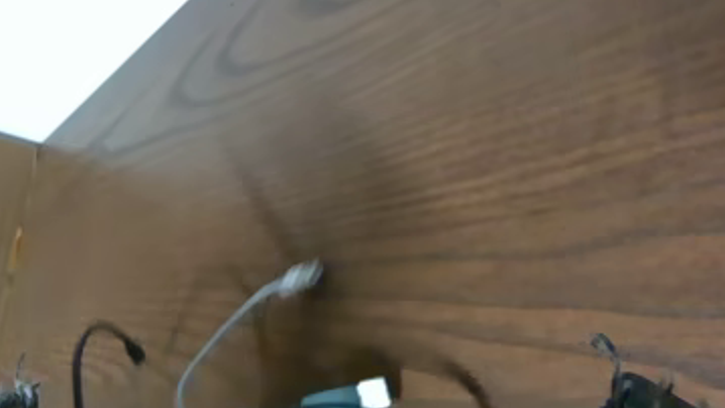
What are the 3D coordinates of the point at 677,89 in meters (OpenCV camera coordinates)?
(0.101, -0.037, 0.222)

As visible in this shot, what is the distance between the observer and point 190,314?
0.445 metres

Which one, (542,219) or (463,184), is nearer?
(542,219)

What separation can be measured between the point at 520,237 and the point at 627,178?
0.146ft

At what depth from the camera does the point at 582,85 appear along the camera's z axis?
0.820 feet

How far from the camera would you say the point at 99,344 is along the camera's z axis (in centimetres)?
56.8

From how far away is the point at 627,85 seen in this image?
0.236m

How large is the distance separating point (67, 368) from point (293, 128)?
0.394m

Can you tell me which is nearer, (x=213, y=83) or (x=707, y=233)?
(x=707, y=233)

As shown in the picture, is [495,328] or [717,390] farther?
[495,328]

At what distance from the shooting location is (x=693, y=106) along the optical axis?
21.7 cm

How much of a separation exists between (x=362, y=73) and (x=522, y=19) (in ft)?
0.338

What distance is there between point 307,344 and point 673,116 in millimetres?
200

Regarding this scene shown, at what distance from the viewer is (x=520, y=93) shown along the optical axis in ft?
0.891

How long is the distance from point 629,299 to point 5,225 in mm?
938

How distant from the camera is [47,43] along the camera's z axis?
0.694 meters

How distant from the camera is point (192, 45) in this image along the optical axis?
56.4 cm

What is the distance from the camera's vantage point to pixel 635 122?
9.06 inches

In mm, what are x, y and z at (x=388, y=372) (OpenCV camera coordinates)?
(11, 74, 289)

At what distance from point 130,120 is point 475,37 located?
45.6 cm

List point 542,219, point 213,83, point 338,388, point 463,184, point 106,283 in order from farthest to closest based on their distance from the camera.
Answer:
point 106,283, point 213,83, point 338,388, point 463,184, point 542,219

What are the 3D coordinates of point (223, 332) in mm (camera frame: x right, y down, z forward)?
(-88, 81, 405)

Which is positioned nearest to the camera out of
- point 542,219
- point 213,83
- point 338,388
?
point 542,219
